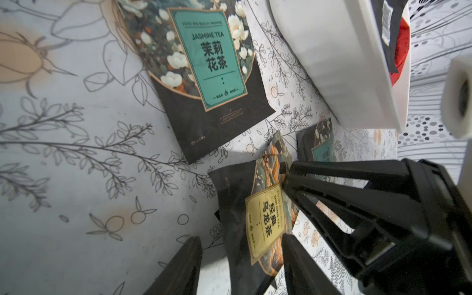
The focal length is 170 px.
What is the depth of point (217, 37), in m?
0.10
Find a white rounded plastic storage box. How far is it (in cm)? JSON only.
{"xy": [328, 30], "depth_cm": 12.3}
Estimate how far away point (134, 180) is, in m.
0.08
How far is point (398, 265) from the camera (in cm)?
9.9
